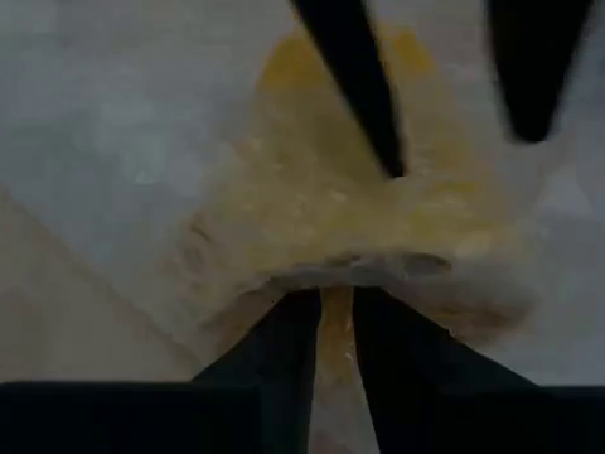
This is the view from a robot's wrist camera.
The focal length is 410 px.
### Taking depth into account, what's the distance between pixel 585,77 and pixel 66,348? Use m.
My estimate is 0.299 meters.

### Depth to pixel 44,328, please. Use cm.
Roughly 14.2 centimeters from the viewpoint.

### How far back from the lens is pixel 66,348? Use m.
Depth: 0.140 meters.

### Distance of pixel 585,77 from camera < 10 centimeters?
No.

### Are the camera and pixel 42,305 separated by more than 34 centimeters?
No.

